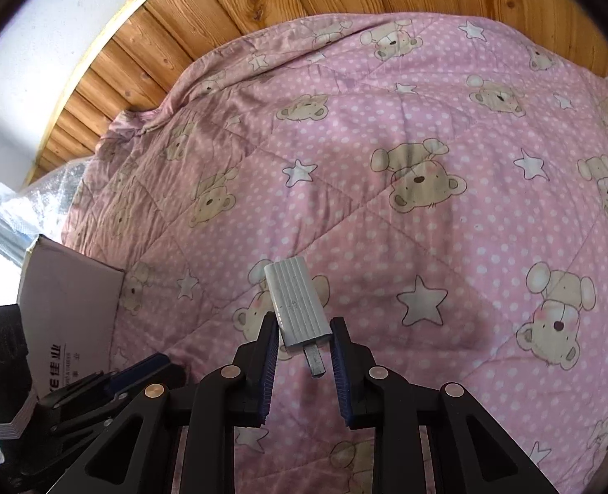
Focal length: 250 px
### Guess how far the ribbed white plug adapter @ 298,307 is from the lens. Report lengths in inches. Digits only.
4.4

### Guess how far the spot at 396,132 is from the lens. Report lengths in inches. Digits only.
6.7

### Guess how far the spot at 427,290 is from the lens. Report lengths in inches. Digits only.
4.9

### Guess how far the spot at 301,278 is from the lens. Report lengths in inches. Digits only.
4.7

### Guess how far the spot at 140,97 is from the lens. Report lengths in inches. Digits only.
13.4

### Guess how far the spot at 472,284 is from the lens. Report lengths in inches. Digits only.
4.5

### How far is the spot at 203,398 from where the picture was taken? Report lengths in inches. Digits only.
2.4

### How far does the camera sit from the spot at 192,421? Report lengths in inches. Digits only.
2.1

